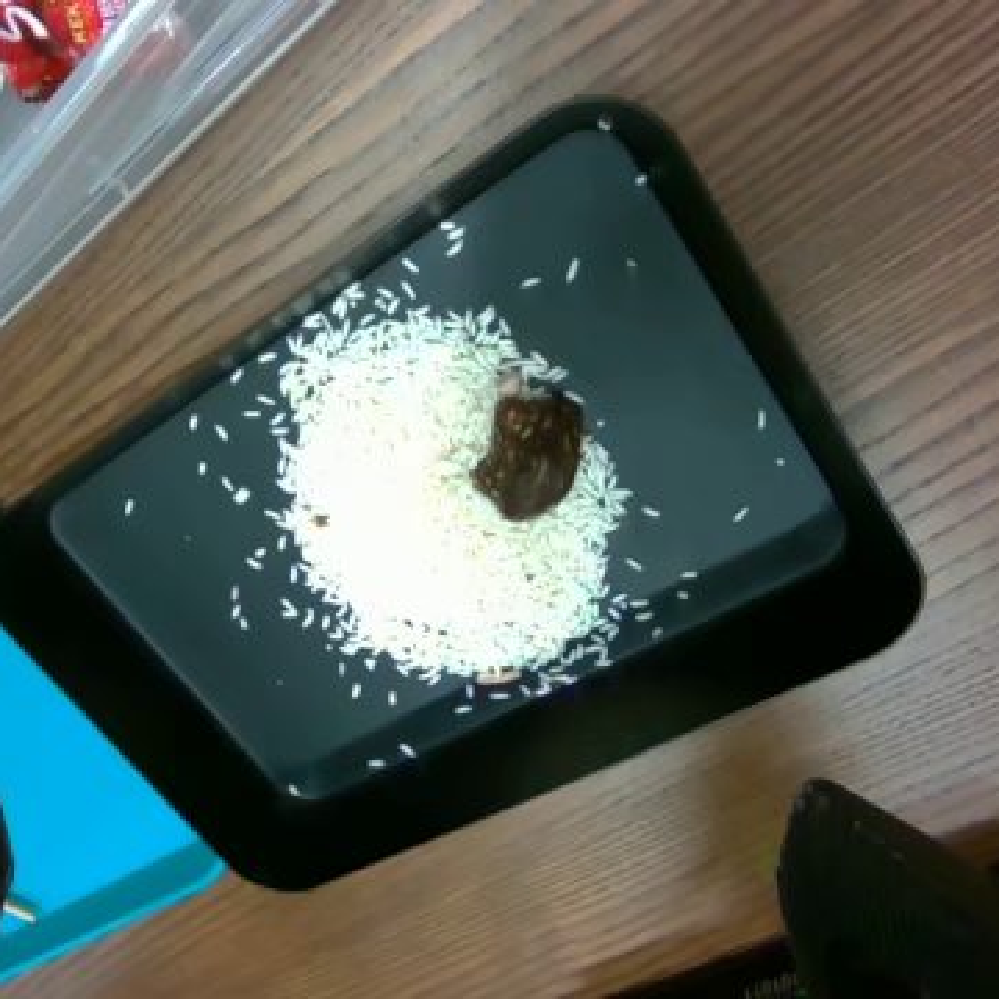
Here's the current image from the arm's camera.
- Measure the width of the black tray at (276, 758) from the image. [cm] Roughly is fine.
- 19cm
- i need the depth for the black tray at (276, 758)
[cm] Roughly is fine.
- 38cm
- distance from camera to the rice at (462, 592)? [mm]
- 330mm
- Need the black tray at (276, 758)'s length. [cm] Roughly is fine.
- 27cm
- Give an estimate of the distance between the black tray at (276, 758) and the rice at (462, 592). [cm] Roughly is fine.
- 12cm
